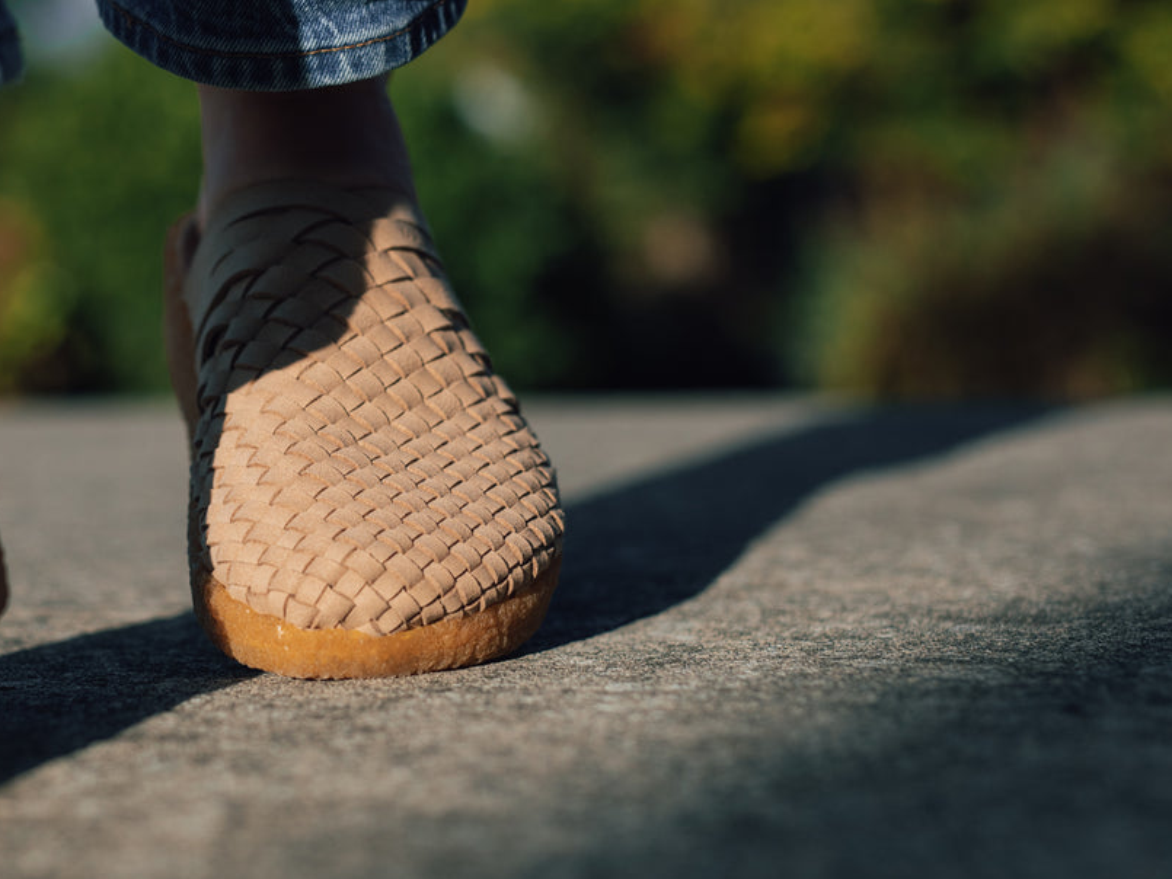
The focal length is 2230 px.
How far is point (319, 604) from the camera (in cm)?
63.6
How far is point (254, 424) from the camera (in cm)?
69.0
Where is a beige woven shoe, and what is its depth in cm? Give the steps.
Pixel: (350, 446)
Endpoints: (256, 189), (433, 668)
Apparent size = √((433 − 256)² + (668 − 189)²) = 511 px
Real size ≈ 15.7 cm
Depth = focal length × real size / apparent size = 2230 × 15.7 / 511 = 68.5 cm
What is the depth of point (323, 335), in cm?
70.9
